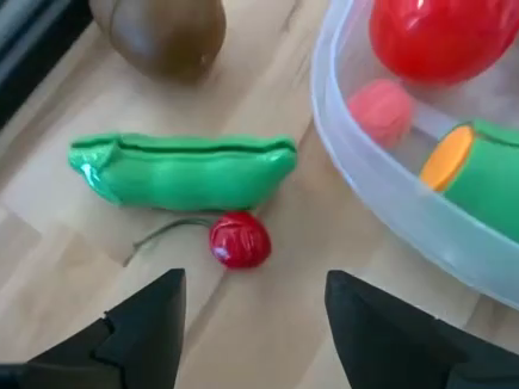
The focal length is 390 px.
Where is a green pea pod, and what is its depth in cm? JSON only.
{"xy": [174, 173], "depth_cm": 15.3}
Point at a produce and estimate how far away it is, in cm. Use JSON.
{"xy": [166, 34], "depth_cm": 15.9}
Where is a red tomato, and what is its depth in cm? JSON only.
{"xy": [439, 37], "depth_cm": 13.9}
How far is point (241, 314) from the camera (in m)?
0.161
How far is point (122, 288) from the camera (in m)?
0.168
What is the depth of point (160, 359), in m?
0.079
